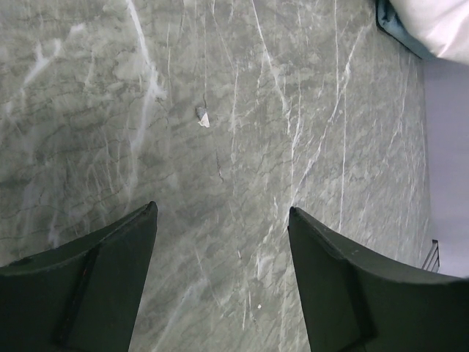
In the gripper's forward direction, the gap from the tips to the white cloth located at <437, 22> measures 13 in.
For the fingers to line up with the white cloth located at <437, 22>, the hand should shift 11 in right.
